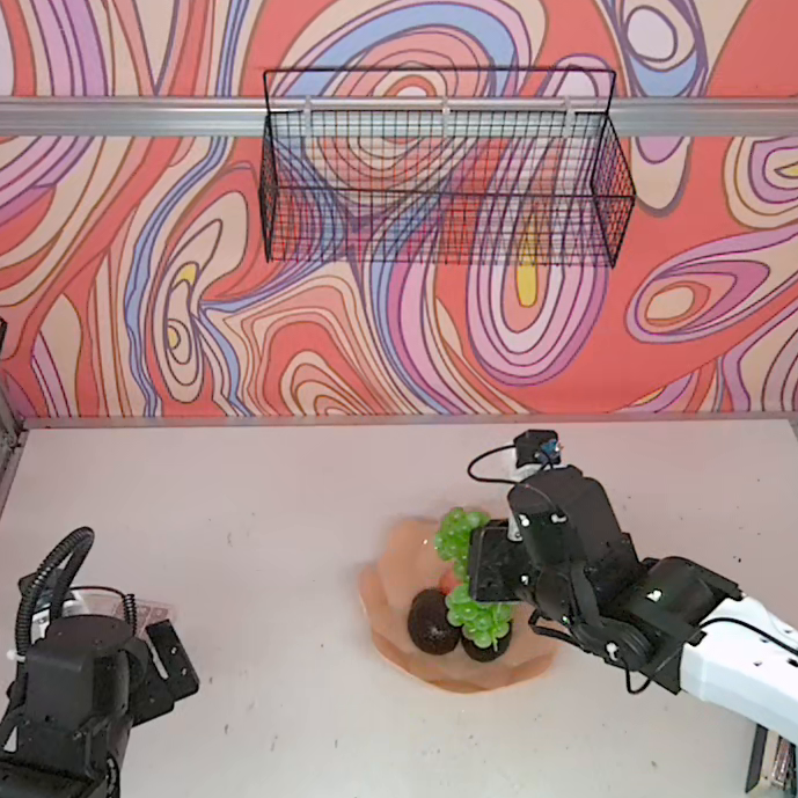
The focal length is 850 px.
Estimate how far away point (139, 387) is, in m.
1.224
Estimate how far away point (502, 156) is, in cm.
100.2
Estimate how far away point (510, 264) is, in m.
1.105
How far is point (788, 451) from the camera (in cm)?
123.5
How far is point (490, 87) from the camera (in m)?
0.931
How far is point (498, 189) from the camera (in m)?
1.025
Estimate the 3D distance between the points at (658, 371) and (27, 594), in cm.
96.6
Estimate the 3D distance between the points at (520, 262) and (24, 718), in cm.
82.2
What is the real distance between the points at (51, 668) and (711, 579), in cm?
44.2
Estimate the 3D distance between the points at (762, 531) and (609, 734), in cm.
38.3
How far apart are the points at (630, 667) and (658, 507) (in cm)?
61.6
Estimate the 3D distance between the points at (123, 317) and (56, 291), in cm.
8.9
